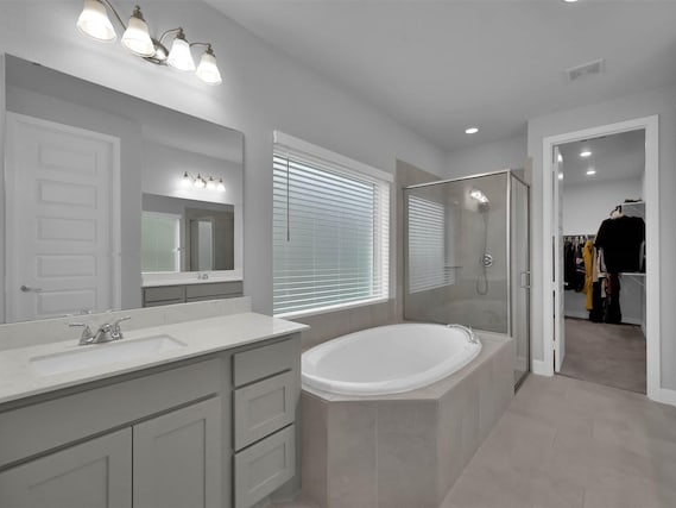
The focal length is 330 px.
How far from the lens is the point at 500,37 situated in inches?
80.4

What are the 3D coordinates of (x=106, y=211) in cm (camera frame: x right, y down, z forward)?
(-104, -19, 147)

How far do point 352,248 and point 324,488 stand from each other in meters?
1.76

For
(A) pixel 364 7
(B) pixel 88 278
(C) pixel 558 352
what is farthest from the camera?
(C) pixel 558 352

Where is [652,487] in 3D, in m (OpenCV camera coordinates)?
(1.61, 1.19, 1.66)

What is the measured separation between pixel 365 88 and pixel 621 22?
1634 mm

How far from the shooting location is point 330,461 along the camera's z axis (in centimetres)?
149

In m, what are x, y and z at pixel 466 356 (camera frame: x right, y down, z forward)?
(0.82, 0.65, 2.07)

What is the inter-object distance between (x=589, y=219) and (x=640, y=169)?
1115 millimetres

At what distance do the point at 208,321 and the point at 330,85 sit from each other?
78.5 inches

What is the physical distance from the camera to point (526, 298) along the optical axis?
10.4 feet

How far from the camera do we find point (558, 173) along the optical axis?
3238 millimetres

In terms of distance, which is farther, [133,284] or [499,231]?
[499,231]

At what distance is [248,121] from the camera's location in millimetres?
2017

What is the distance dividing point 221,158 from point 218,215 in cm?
33

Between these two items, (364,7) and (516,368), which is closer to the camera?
(364,7)

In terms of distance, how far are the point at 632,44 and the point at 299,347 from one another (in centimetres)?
281

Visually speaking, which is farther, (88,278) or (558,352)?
(558,352)

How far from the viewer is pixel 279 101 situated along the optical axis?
7.22 ft

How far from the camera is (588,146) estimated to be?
386 centimetres

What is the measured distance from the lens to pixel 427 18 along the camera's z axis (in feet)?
6.20

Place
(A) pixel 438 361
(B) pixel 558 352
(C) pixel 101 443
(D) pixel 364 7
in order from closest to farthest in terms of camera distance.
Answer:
1. (C) pixel 101 443
2. (D) pixel 364 7
3. (A) pixel 438 361
4. (B) pixel 558 352

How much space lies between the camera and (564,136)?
9.95 feet
